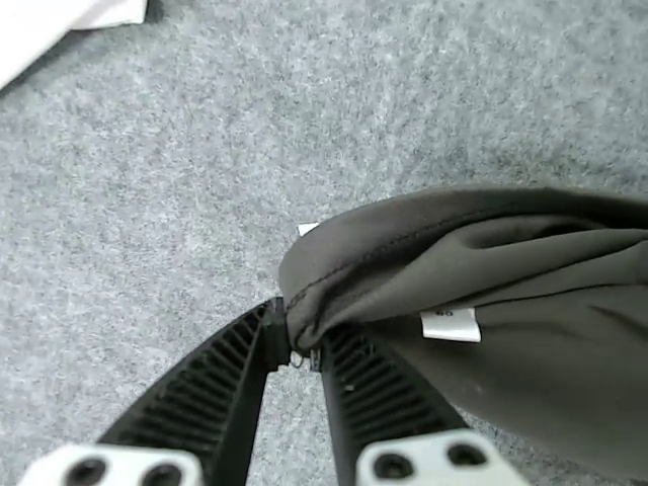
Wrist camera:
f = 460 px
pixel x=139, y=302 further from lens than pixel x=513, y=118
yes
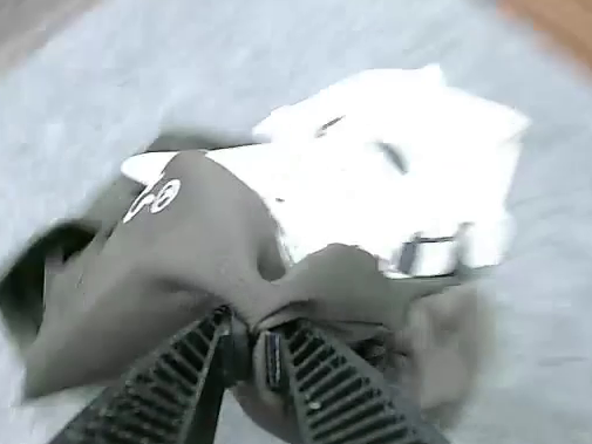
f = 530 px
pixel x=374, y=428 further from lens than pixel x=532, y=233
no
